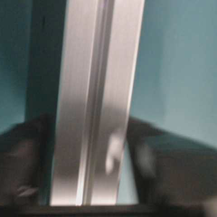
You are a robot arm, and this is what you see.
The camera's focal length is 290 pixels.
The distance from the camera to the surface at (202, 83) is 7 in.
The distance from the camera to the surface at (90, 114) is 5 in.
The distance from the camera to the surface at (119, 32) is 4 in.
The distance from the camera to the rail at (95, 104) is 5 in.
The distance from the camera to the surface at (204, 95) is 7 in.
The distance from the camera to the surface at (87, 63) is 4 in.
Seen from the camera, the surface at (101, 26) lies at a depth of 4 in.
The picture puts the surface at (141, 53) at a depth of 7 in.
